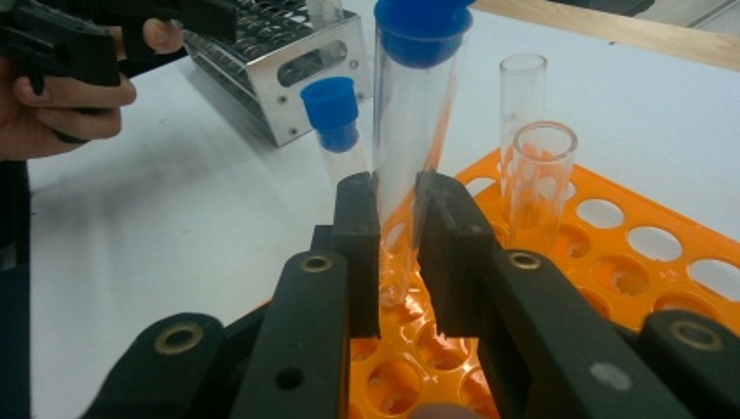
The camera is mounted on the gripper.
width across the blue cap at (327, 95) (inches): 0.6
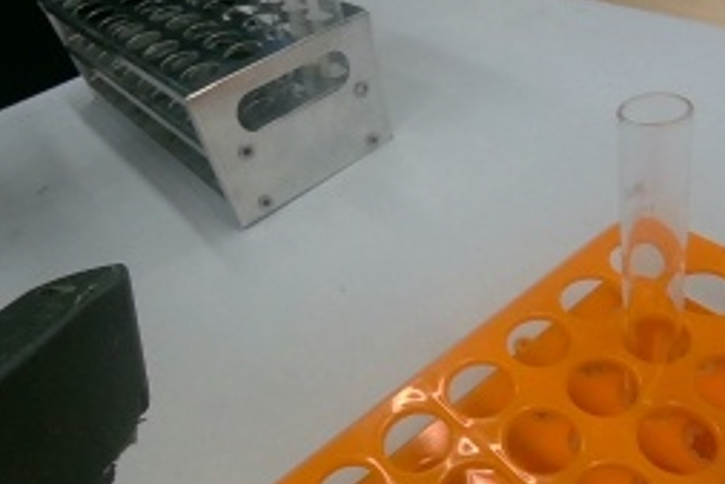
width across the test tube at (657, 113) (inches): 0.6
